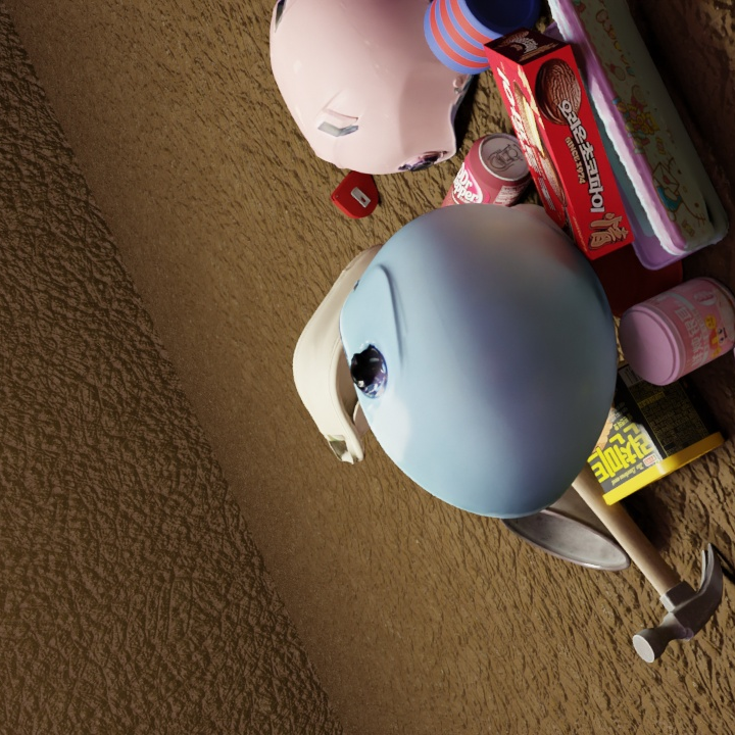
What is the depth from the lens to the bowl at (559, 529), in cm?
97.6
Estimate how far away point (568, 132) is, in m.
0.707
